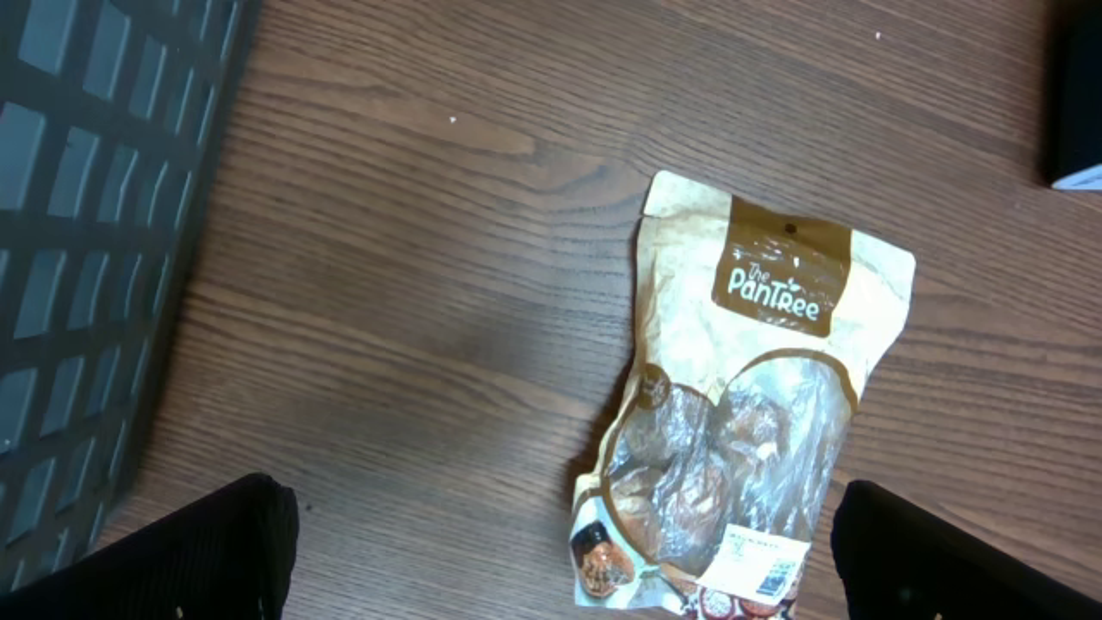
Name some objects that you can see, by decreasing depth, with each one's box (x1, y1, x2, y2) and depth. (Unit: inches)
- plastic food packet: [570, 172, 914, 620], 11.3 in
- gray plastic basket: [0, 0, 260, 592], 6.9 in

